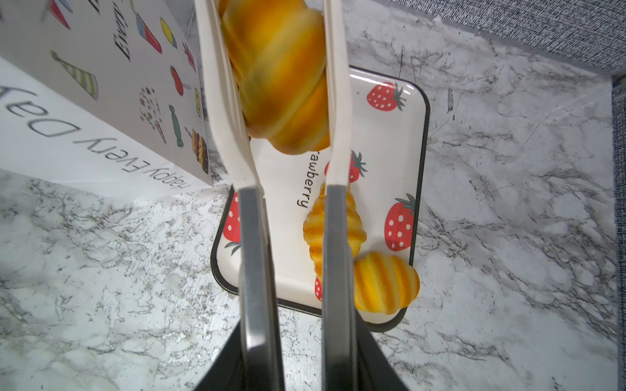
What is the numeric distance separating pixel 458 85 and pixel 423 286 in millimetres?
326

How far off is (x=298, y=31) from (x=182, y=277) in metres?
0.310

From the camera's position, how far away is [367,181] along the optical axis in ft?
1.097

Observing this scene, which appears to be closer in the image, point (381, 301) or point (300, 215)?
point (381, 301)

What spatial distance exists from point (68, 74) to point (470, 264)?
0.452m

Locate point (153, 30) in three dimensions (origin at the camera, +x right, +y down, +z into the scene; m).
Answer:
(-0.153, -0.150, 0.223)

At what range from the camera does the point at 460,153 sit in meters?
0.357

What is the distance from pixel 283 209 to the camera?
31.7 cm

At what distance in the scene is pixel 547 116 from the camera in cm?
38.1

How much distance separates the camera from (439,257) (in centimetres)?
31.9

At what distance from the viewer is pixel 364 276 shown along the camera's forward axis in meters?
0.265

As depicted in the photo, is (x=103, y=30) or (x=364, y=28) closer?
(x=103, y=30)

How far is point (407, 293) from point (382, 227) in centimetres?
8.9

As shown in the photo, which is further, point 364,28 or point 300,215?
point 364,28

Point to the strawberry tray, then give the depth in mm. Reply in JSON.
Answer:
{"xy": [390, 135], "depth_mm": 352}

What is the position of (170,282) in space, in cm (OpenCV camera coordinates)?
(-17.7, 11.8, 29.1)

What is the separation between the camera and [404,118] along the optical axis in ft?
1.179

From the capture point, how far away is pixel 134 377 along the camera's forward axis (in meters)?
0.267
